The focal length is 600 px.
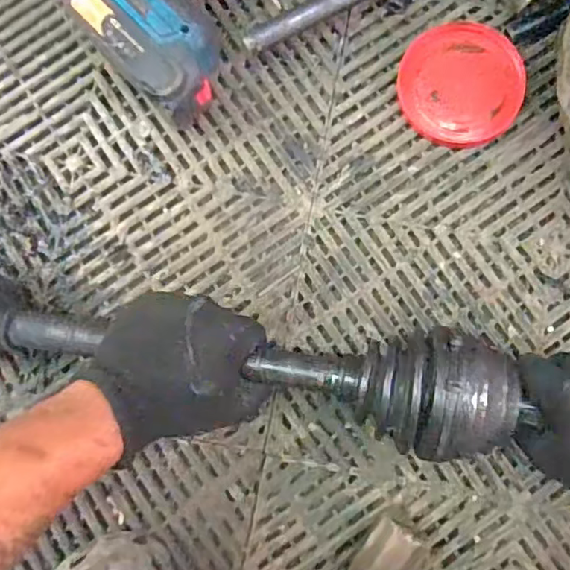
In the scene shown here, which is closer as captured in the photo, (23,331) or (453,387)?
(453,387)

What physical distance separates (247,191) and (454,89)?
0.191m

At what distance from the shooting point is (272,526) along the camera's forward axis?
481 millimetres

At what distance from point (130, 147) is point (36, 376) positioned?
19.9 centimetres

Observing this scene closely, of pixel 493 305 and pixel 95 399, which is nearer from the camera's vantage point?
pixel 95 399

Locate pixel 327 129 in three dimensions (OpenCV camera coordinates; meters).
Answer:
(0.037, -0.131, 0.495)

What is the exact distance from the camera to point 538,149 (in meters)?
0.464

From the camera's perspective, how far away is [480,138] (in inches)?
18.48

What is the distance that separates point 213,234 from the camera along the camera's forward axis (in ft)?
1.652

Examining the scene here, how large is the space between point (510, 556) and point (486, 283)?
0.209 meters

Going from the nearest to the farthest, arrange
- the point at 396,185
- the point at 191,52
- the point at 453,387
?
the point at 453,387
the point at 191,52
the point at 396,185

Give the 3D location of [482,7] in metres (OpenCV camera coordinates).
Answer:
(0.168, -0.236, 0.478)

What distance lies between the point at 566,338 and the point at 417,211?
0.514 ft

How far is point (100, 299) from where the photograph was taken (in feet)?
1.669

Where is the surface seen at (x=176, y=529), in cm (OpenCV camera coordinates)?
(-8.1, 18.9, 49.0)

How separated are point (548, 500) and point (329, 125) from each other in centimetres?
34.6

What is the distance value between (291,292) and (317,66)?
0.191 metres

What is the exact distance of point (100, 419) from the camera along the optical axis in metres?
0.363

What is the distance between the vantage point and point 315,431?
1.578 ft

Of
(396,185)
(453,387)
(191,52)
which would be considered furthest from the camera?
(396,185)

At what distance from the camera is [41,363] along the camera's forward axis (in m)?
0.510

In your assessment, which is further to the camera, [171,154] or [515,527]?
[171,154]

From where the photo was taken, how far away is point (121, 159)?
1.681 ft
